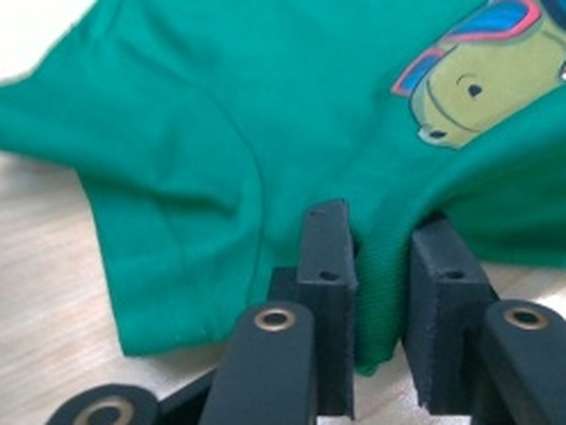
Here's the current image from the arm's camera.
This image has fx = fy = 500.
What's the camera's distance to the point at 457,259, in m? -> about 0.082 m
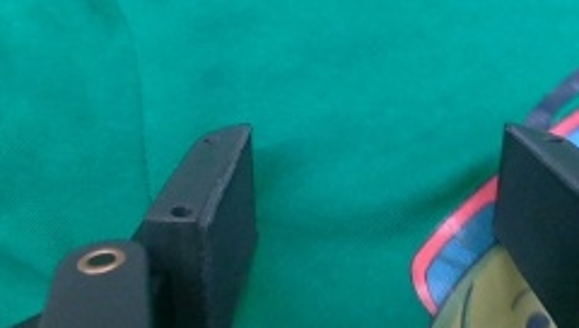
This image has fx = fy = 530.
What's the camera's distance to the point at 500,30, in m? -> about 0.110 m
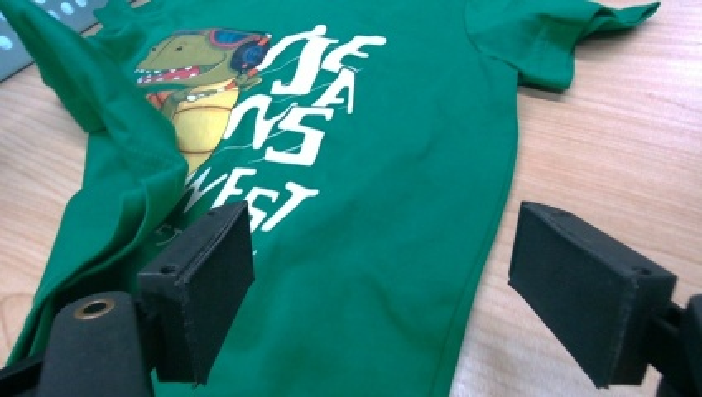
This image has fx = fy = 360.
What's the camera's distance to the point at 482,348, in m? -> about 0.118 m
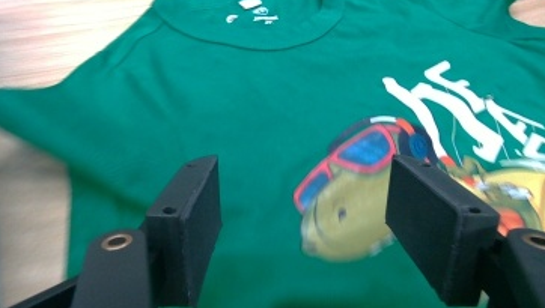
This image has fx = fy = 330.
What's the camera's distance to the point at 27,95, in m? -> about 0.176 m
